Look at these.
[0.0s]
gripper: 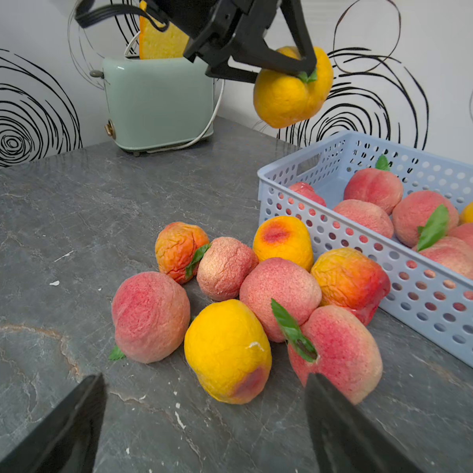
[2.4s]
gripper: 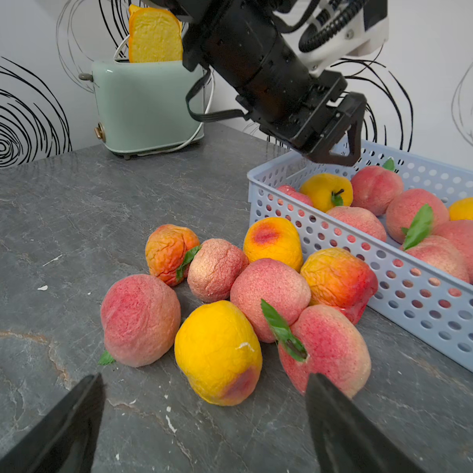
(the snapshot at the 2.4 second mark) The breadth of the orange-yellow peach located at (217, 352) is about 5.8 centimeters.
